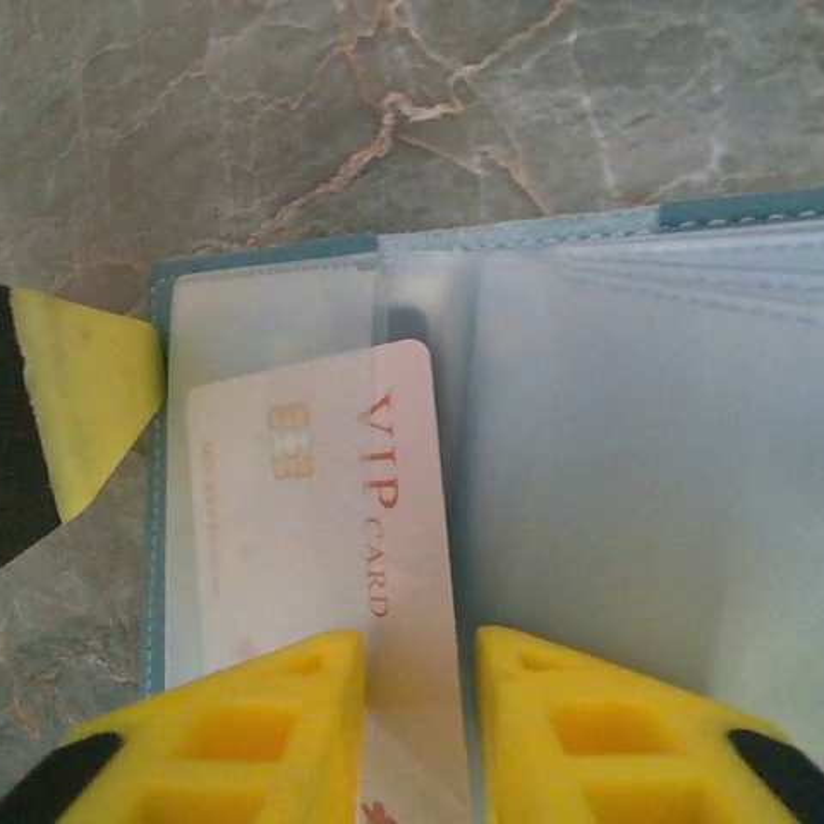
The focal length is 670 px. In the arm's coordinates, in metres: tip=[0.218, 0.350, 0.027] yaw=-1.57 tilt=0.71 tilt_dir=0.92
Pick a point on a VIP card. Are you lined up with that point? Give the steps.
VIP card: pixel (318, 515)
Where the gripper would land if lowered straight down: (436, 649)
Error right in the picture ≈ -0.023 m
Error up in the picture ≈ 0.017 m
Picture right, in the arm's axes = (cos(yaw), sin(yaw)) = (cos(-1.57), sin(-1.57)) = (0.001, -1.000)
Picture up, in the arm's axes = (-sin(yaw), cos(yaw)) = (1.000, 0.001)
Move = error right · picture right + error up · picture up = -0.023 · (0.001, -1.000) + 0.017 · (1.000, 0.001) = (0.017, 0.023) m
Target = tip + move = (0.218, 0.350) + (0.017, 0.023) = (0.235, 0.373) m
Distance to move = √(0.017² + 0.023²) = 0.029 m
Lined up (within 0.02 m)? 0.029 ≥ 0.02, so no
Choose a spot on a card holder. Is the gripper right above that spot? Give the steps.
Card holder: pixel (756, 210)
Where the gripper would land if lowered straight down: (436, 649)
Error right in the picture ≈ 0.039 m
Error up in the picture ≈ 0.059 m
Picture right, in the arm's axes = (cos(yaw), sin(yaw)) = (cos(-1.57), sin(-1.57)) = (0.001, -1.000)
Picture up, in the arm's axes = (-sin(yaw), cos(yaw)) = (1.000, 0.001)
Move = error right · picture right + error up · picture up = 0.039 · (0.001, -1.000) + 0.059 · (1.000, 0.001) = (0.059, -0.039) m
Target = tip + move = (0.218, 0.350) + (0.059, -0.039) = (0.277, 0.311) m
Distance to move = √(0.059² + (-0.039)²) = 0.071 m
Lined up (within 0.02 m)? 0.071 ≥ 0.02, so no
